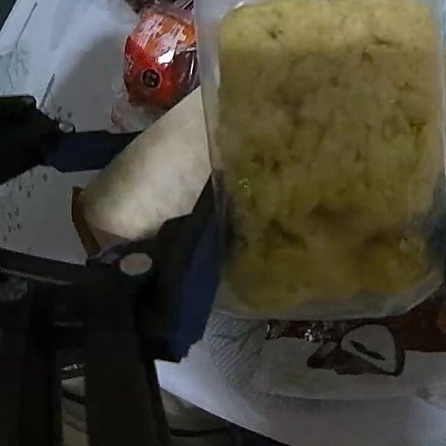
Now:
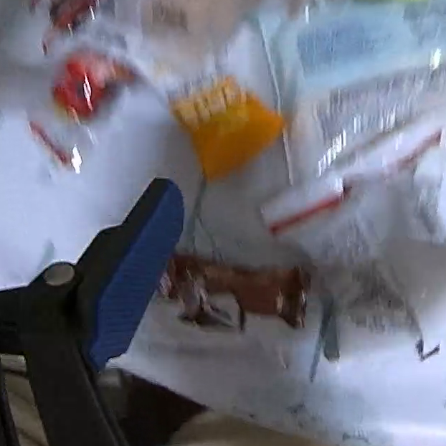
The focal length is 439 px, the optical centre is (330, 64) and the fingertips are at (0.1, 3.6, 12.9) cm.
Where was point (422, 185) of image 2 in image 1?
out of view
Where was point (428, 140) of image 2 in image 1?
out of view
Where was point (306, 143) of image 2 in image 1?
out of view
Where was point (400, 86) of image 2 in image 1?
out of view
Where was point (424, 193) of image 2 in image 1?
out of view
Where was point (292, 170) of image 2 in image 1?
out of view
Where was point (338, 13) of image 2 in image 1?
out of view
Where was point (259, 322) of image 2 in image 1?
[423, 360]
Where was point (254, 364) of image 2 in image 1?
[415, 413]
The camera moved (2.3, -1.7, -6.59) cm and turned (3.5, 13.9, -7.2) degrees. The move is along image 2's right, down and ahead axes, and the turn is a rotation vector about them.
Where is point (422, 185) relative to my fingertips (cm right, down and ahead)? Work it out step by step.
Match in image 1: out of view, so can't triangulate
Depth ≈ 18.1 cm
Right of the camera ≈ 4.0 cm
Down from the camera ≈ 5.2 cm
From the fingertips = (right, down, depth) − fingertips = (4.0, 5.2, 18.1) − (0.1, 3.6, 12.9) = (3.9, 1.6, 5.2) cm
Between the fingers? no
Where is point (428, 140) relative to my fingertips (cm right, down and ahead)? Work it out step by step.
Match in image 1: out of view, so can't triangulate
Depth ≈ 21.4 cm
Right of the camera ≈ 4.9 cm
Down from the camera ≈ 3.8 cm
From the fingertips = (right, down, depth) − fingertips = (4.9, 3.8, 21.4) − (0.1, 3.6, 12.9) = (4.8, 0.2, 8.5) cm
Between the fingers? no
